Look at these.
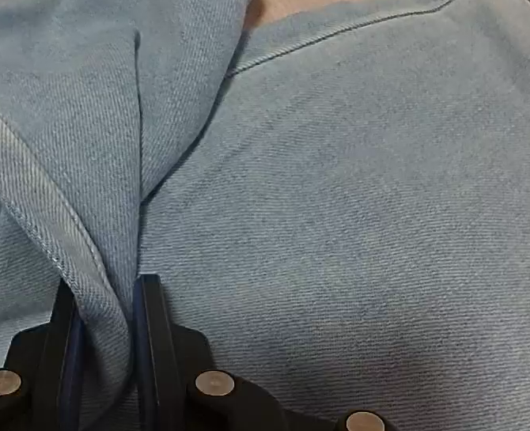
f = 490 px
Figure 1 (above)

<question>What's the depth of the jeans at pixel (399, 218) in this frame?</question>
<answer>4.8 inches.</answer>
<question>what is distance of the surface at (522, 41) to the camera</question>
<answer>6.0 inches.</answer>
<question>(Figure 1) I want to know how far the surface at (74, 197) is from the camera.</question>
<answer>4.4 inches.</answer>
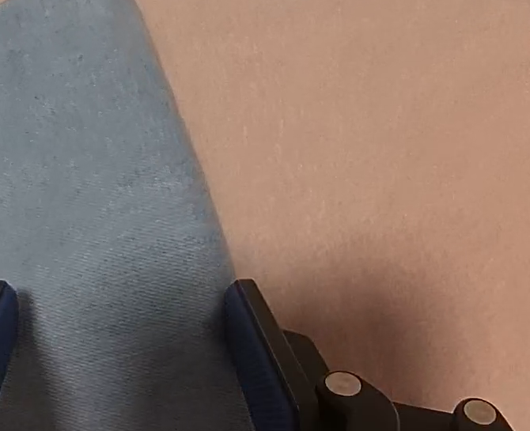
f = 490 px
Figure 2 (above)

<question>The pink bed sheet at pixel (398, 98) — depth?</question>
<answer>6.0 inches.</answer>
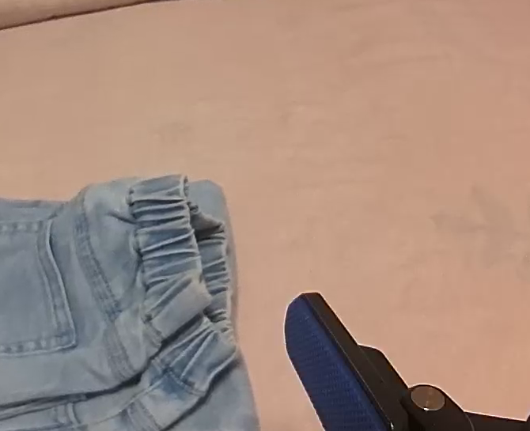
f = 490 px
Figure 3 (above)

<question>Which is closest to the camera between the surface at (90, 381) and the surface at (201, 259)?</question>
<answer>The surface at (90, 381).</answer>
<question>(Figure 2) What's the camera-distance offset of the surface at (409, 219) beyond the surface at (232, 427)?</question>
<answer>1.1 inches.</answer>
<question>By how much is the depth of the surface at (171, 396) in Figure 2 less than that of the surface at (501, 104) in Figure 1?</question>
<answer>1.2 inches.</answer>
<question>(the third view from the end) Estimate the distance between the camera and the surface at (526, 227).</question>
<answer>4.7 inches.</answer>
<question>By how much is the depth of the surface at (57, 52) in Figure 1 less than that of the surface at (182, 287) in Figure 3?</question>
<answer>3.2 inches.</answer>
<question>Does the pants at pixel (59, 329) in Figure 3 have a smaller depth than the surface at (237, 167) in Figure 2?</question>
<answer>No.</answer>
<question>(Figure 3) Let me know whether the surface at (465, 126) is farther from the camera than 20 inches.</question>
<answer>No.</answer>
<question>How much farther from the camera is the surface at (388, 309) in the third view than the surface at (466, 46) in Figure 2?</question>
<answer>4.8 inches.</answer>
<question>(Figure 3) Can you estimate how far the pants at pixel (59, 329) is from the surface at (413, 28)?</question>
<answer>19.7 inches.</answer>
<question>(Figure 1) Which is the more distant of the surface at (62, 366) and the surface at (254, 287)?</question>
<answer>The surface at (254, 287).</answer>
